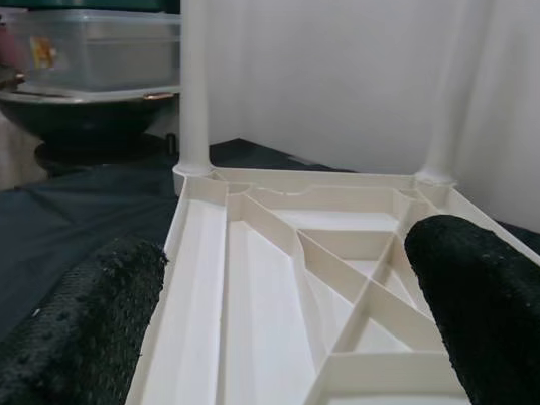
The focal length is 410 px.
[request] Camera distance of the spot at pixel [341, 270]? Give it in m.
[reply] 0.348 metres
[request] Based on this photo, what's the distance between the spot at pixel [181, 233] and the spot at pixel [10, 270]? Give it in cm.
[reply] 16.8 centimetres
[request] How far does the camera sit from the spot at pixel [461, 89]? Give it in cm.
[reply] 48.4 centimetres
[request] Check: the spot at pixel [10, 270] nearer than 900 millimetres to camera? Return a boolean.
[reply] true
